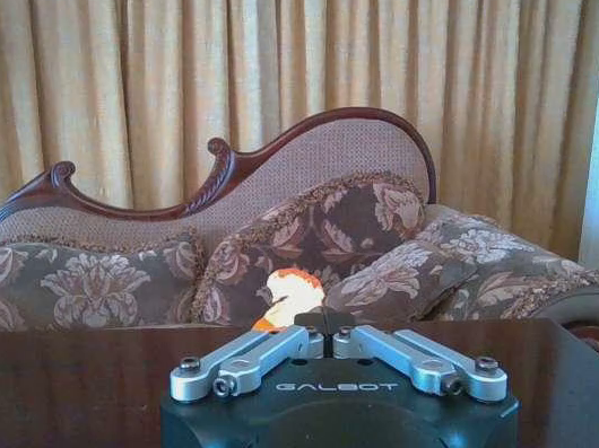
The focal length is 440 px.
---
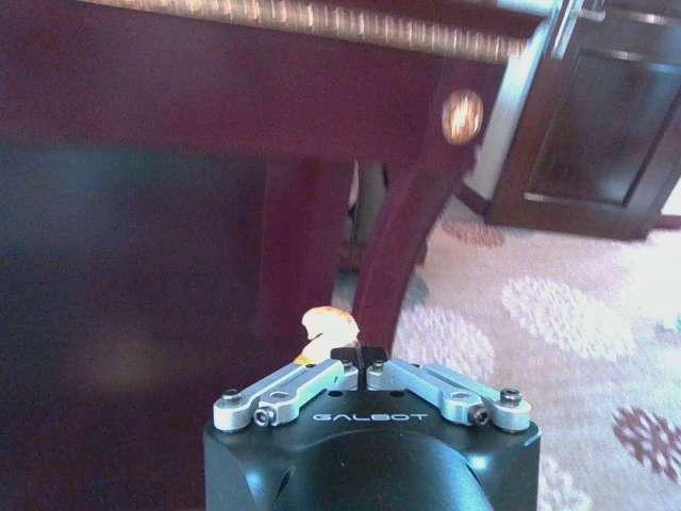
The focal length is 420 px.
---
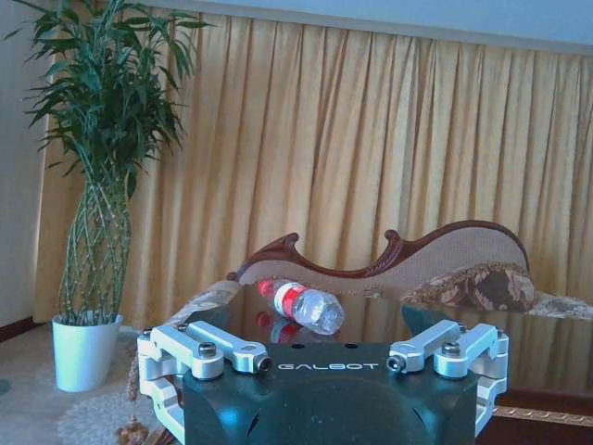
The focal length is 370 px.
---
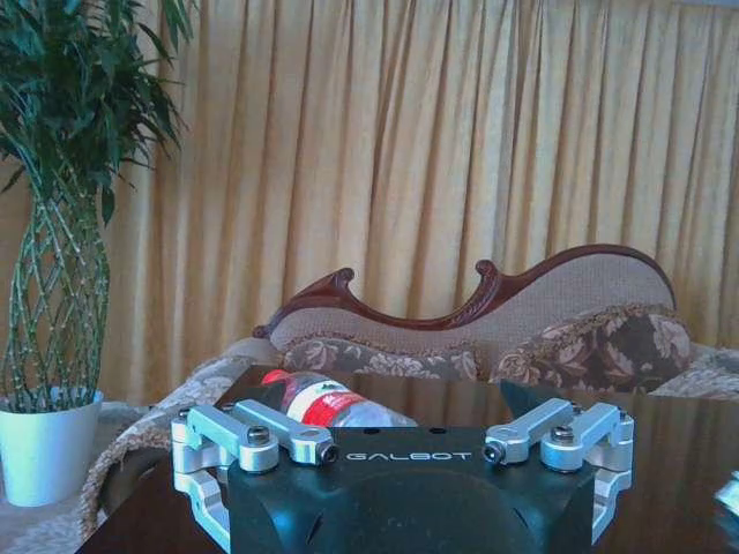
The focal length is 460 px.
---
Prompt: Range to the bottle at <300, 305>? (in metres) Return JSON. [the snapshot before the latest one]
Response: {"value_m": 0.59}

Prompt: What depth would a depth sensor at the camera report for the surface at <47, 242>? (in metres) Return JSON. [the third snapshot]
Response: {"value_m": 2.55}

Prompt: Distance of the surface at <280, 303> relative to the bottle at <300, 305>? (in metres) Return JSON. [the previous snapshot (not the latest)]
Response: {"value_m": 0.05}

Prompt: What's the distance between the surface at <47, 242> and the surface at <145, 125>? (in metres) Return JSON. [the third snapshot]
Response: {"value_m": 1.35}

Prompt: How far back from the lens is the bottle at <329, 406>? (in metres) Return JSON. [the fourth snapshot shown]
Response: {"value_m": 0.34}

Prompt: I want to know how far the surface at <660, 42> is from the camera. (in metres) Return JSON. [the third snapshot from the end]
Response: {"value_m": 1.55}

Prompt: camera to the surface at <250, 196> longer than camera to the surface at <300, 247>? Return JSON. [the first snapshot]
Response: {"value": true}

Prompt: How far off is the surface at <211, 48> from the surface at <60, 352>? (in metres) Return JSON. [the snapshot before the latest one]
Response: {"value_m": 2.11}

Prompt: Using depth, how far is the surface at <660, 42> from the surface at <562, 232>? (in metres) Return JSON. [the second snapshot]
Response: {"value_m": 0.81}

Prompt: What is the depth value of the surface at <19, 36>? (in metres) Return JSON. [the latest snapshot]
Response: {"value_m": 1.42}

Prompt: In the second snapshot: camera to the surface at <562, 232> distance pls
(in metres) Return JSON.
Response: {"value_m": 1.96}

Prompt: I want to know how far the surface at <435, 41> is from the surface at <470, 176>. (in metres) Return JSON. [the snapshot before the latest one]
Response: {"value_m": 1.00}

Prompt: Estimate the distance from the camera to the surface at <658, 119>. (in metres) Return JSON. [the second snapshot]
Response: {"value_m": 1.69}

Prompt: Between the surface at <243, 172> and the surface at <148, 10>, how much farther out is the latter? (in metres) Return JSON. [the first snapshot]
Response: {"value_m": 0.35}

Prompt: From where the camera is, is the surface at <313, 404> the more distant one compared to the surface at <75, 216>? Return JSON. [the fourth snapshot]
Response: {"value": false}

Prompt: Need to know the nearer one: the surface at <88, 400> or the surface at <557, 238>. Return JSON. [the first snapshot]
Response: {"value": "surface at <88, 400>"}

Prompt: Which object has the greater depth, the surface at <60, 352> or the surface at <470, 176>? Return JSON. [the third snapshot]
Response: {"value": "surface at <470, 176>"}

